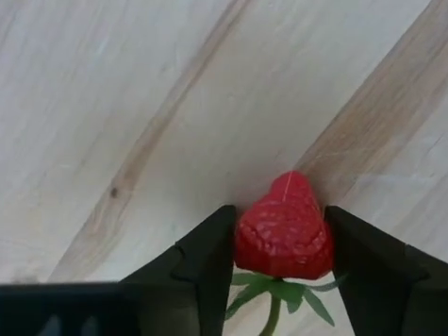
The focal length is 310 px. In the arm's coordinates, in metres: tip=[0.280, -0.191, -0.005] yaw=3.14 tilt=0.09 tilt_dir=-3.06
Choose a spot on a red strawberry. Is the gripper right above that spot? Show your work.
Red strawberry: at (283, 230)
Spot straight below the gripper: (283, 222)
Gap right in the image ≈ -0.004 m
Gap up in the image ≈ 0.009 m (measured parallel to the ground, though from here the point appears below the landing spot)
Image right, in the arm's axes = (cos(yaw), sin(yaw)) = (cos(3.14), sin(3.14)) = (-1.000, 0.002)
Image up, in the arm's axes = (-sin(yaw), cos(yaw)) = (-0.002, -1.000)
Move = gap right × image right + gap up × image up = -0.004 × (-1.000, 0.002) + 0.009 × (-0.002, -1.000) = (0.004, -0.009) m
Goal = tip + move = (0.280, -0.191) + (0.004, -0.009) = (0.284, -0.200) m
Length of the move = √(0.004² + (-0.009)²) = 0.010 m
Lined up (within 0.02 m)? 0.010 < 0.02, so yes
